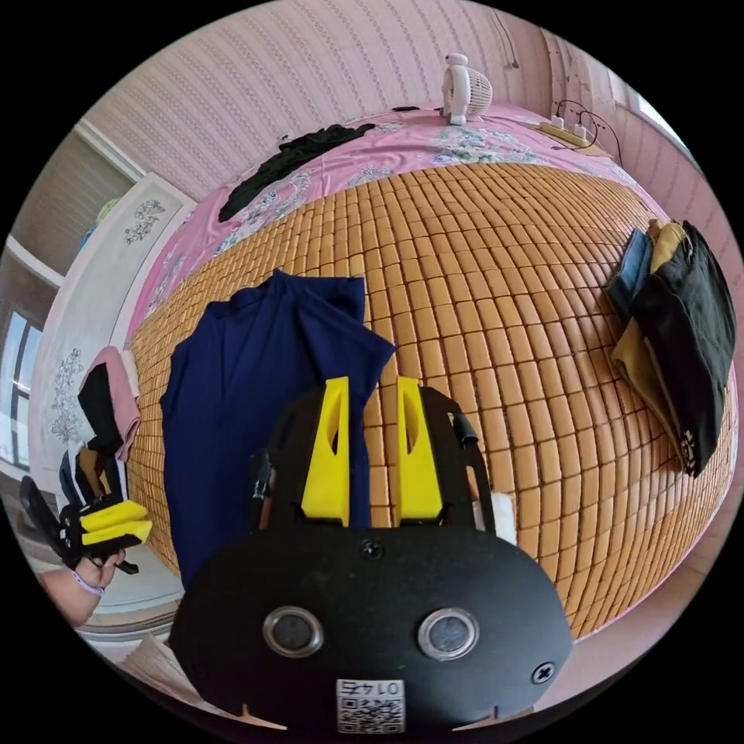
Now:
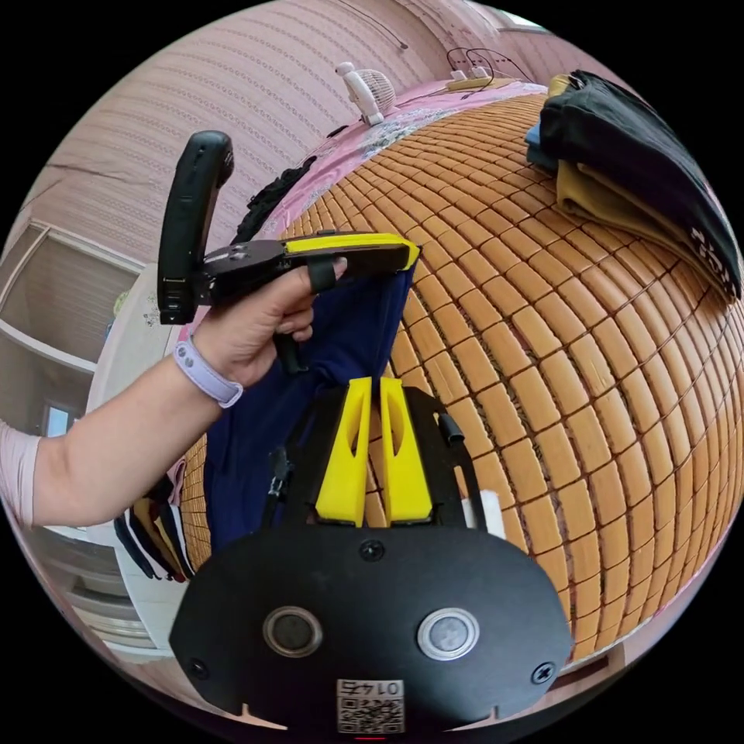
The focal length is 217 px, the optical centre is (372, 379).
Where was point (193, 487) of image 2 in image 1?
[148, 451]
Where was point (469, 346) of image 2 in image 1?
[502, 452]
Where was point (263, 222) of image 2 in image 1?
[291, 171]
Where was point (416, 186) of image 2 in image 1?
[497, 243]
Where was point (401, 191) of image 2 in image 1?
[479, 237]
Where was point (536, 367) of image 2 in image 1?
[538, 484]
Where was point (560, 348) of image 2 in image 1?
[558, 476]
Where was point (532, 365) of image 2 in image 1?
[537, 482]
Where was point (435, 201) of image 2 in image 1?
[514, 277]
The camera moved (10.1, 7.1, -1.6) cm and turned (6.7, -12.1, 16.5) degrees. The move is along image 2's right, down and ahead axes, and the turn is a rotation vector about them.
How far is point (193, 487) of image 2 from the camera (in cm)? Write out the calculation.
In image 1: (148, 451)
Lens distortion: too large to triangulate
Depth by eye ~ 45.9 cm
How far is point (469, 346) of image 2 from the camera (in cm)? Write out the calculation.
In image 1: (502, 452)
Lens distortion: too large to triangulate
Depth by eye ~ 15.7 cm
